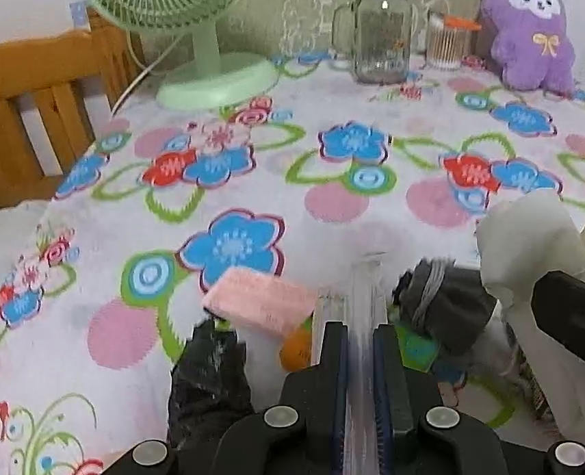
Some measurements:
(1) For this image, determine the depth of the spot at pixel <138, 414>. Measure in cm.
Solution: 22.5 centimetres
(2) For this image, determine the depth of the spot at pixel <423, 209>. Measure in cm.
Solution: 33.3 centimetres
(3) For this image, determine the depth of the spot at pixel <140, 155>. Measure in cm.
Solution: 44.0 centimetres
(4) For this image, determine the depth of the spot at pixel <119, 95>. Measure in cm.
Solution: 63.1 centimetres
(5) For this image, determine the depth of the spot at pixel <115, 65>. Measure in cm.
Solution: 60.1 centimetres
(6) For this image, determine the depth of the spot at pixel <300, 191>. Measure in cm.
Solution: 36.5 centimetres
